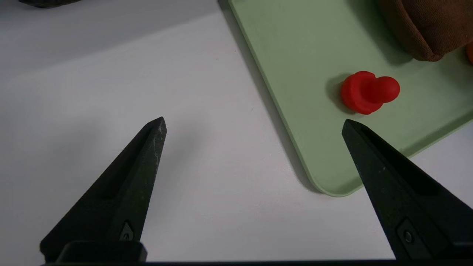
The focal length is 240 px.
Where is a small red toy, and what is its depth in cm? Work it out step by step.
Position in the image: (368, 91)
Edge pixels: (364, 114), (374, 75)
Size in the image = √((374 − 364)² + (114 − 75)²) = 40 px
Real size ≈ 4.2 cm
Depth = focal length × real size ÷ size in the image = 240 × 4.2 ÷ 40 = 25.2 cm
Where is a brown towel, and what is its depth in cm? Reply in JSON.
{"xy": [431, 23], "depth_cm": 24.0}
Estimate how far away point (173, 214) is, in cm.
21.5
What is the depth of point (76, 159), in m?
0.204
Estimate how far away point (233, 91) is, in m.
0.240
